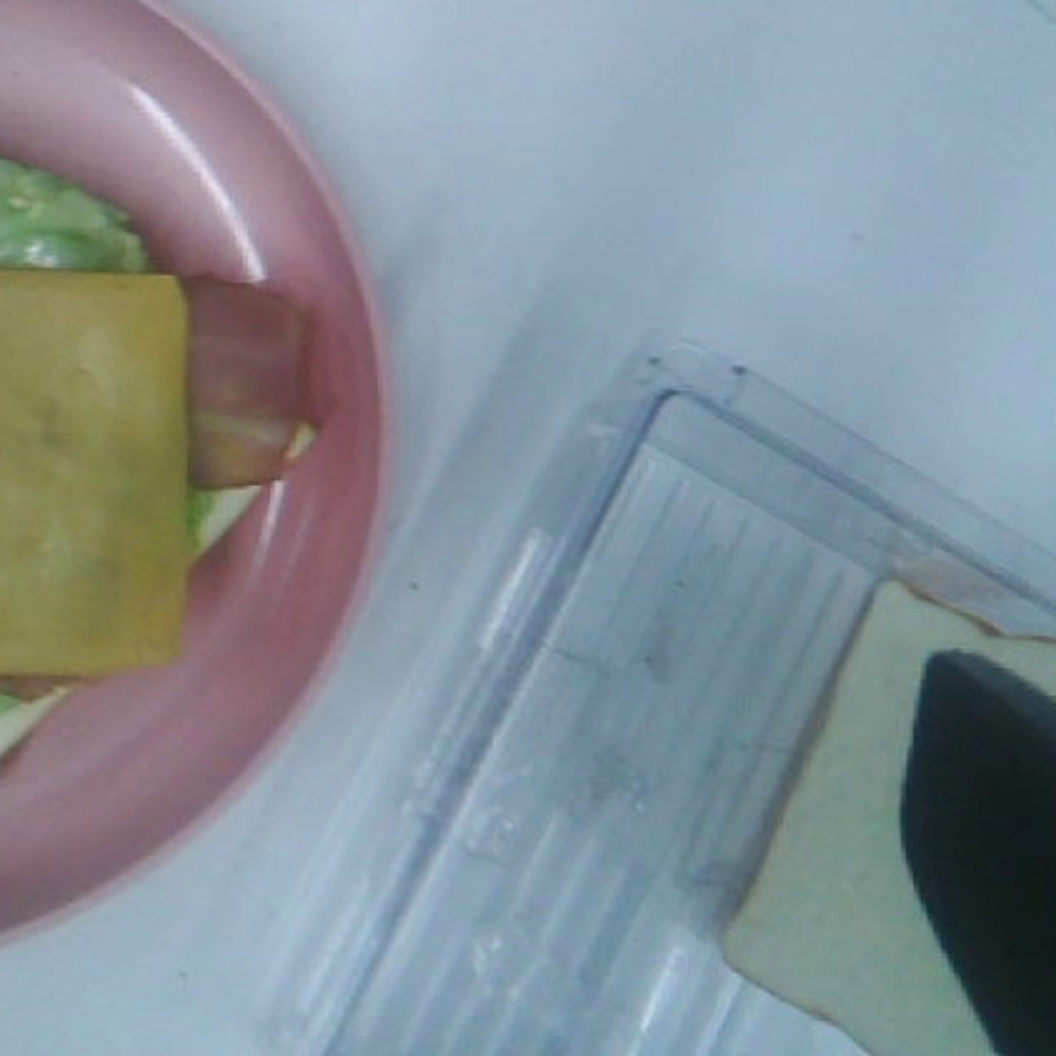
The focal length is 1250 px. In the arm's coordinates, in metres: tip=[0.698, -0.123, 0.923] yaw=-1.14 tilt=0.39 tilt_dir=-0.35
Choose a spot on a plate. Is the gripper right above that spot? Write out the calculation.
Plate: at (38, 56)
Where the gripper would land: (238, 497)
Error right in the picture ≈ -0.038 m
Error up in the picture ≈ 0.092 m
Picture right, in the arm's axes = (cos(yaw), sin(yaw)) = (cos(-1.14), sin(-1.14)) = (0.418, -0.909)
Picture up, in the arm's axes = (-sin(yaw), cos(yaw)) = (0.909, 0.418)
Move = error right × picture right + error up × picture up = -0.038 × (0.418, -0.909) + 0.092 × (0.909, 0.418) = (0.068, 0.073) m
Target = tip + move = (0.698, -0.123) + (0.068, 0.073) = (0.766, -0.050) m
Distance to move = √(0.068² + 0.073²) = 0.100 m
Lined up (within 0.02 m)? 0.100 ≥ 0.02, so no
